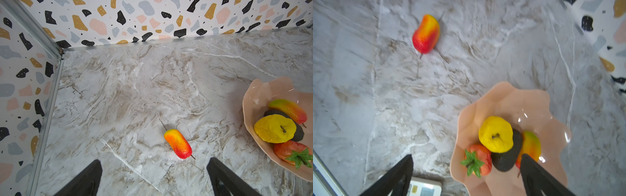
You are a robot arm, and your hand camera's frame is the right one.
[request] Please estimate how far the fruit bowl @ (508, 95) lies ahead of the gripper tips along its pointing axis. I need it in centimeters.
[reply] 15.5 centimeters
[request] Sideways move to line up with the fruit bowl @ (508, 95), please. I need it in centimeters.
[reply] right: 9.3 centimeters
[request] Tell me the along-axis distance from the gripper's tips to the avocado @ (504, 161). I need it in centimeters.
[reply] 8.2 centimeters
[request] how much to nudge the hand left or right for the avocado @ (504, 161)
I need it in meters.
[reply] right: 0.077 meters
